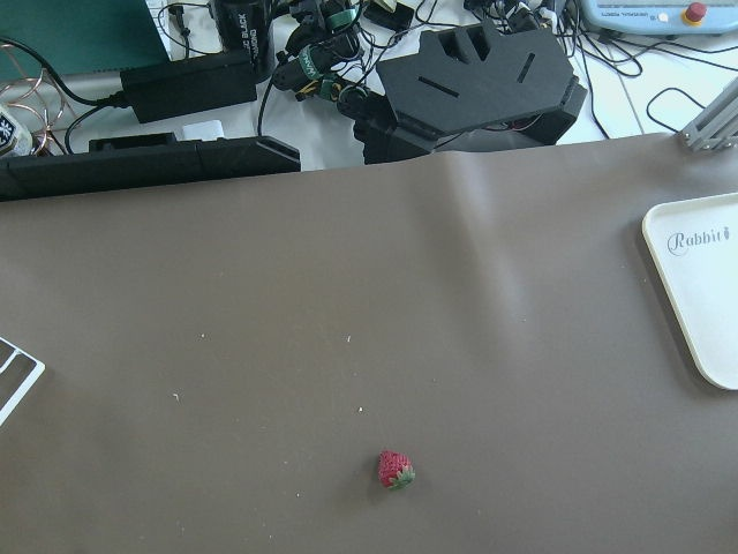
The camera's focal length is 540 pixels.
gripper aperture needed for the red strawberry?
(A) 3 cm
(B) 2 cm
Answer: A
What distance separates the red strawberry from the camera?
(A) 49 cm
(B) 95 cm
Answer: A
